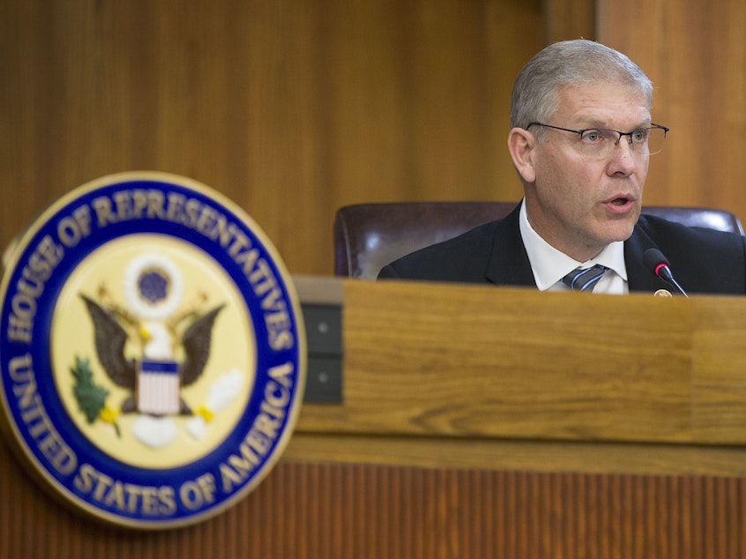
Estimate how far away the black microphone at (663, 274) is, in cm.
530.4
